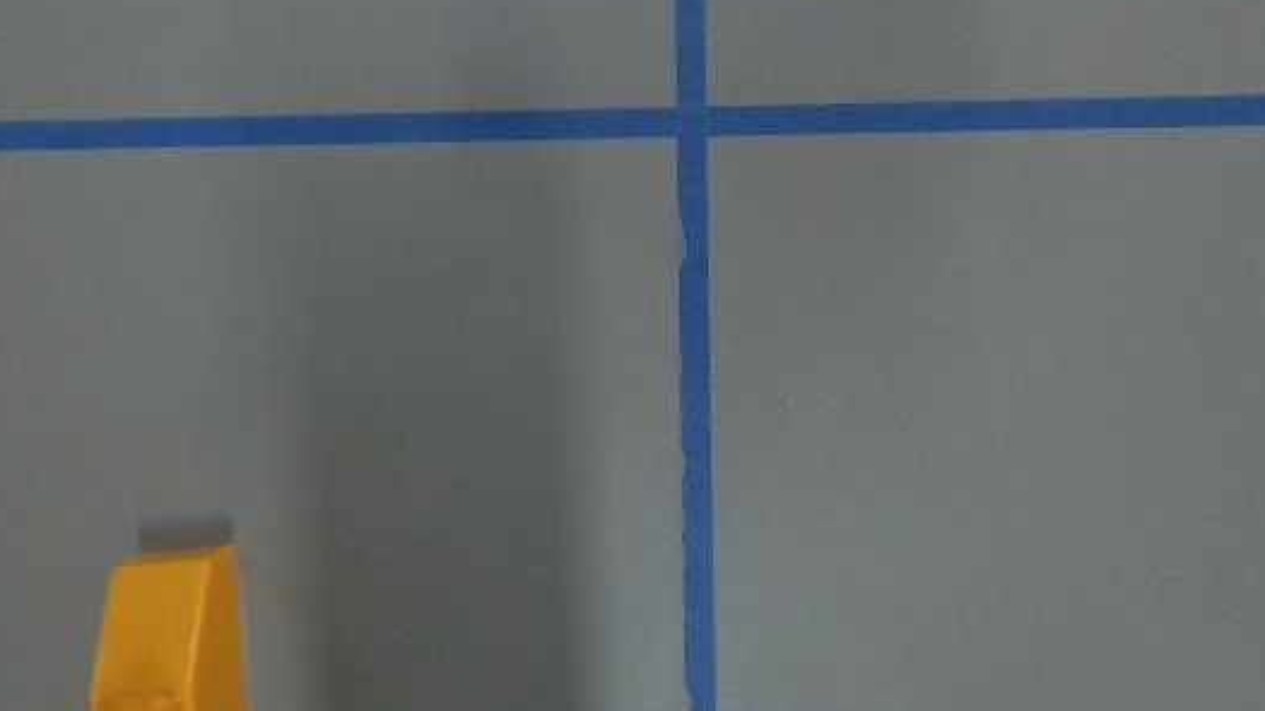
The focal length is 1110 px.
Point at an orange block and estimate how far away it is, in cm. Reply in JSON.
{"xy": [167, 664], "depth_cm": 33.2}
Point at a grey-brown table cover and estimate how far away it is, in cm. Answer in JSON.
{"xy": [1078, 468], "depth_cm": 35.6}
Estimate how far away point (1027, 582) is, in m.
0.35
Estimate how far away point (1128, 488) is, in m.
0.35
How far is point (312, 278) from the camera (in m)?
0.37
